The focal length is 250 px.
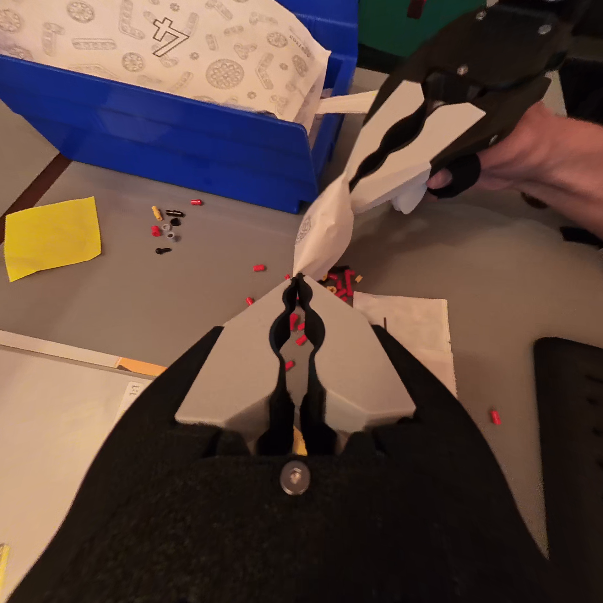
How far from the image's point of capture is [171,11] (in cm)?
22.3

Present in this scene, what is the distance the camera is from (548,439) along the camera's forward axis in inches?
7.64

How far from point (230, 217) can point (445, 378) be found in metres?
0.251

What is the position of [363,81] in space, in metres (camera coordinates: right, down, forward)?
(0.089, -0.315, 0.363)

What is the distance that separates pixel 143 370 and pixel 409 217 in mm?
294

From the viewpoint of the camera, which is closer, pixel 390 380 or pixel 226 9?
pixel 390 380

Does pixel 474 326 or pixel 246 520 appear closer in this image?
pixel 246 520

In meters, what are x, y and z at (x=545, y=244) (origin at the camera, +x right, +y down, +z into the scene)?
(0.261, -0.061, 0.271)

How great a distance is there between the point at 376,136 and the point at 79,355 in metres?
0.281

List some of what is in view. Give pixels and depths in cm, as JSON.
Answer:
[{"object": "blue bin", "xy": [182, 140], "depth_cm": 20.9}, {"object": "yellow paper", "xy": [52, 238], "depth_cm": 24.0}, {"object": "flat paper bag", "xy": [408, 326], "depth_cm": 22.1}, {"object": "small white paper bag", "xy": [323, 235], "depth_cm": 14.6}]

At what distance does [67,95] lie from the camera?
19.5 cm

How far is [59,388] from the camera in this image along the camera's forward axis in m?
0.194

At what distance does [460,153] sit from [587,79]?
2.336ft

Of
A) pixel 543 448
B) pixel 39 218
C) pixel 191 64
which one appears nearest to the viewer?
pixel 543 448

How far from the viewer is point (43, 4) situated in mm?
201

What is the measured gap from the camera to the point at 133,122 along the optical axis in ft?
0.672

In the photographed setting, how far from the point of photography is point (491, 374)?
0.217 meters

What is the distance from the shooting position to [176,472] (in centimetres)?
5.0
